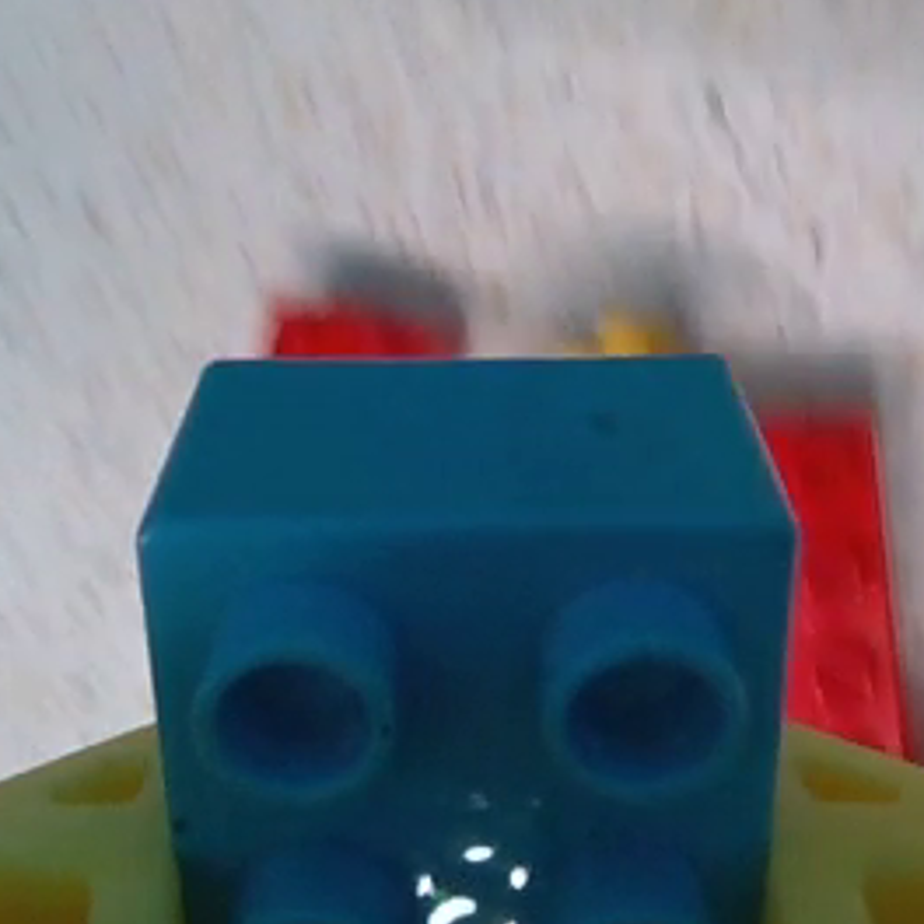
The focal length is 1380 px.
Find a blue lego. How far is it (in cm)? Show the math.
Location: (463, 600)
Endpoints: (162, 733), (778, 733)
Size in the image = 778 - 162 = 616 px
Actual size ≈ 3.2 cm
Distance = focal length × actual size / size in the image = 1380 × 3.2 / 616 = 7.2 cm
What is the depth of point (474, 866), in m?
0.073
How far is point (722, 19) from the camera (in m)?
0.233
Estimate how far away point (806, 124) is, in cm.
22.9
